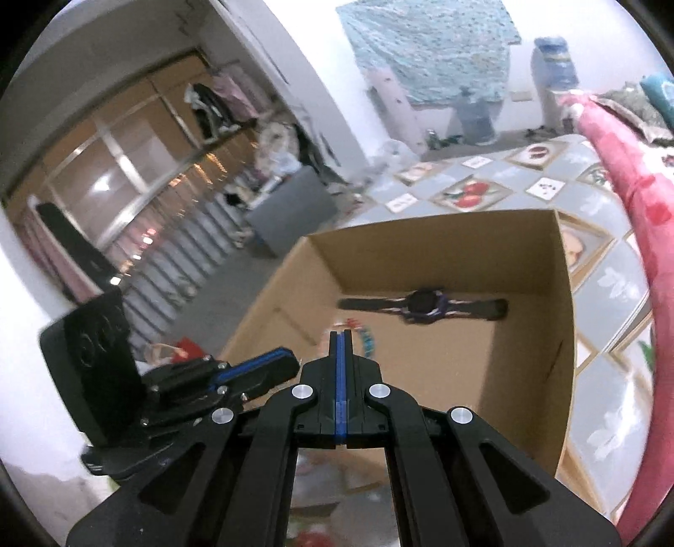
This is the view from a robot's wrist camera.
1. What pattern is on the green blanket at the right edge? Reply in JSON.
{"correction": "The blanket at the right edge is pink, not green", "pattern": "darker pink or red blotches"}
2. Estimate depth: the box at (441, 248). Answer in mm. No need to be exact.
254
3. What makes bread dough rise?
Yeast
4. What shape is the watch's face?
Round
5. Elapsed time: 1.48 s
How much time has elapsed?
1.48 s
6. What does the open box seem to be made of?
Cardboard
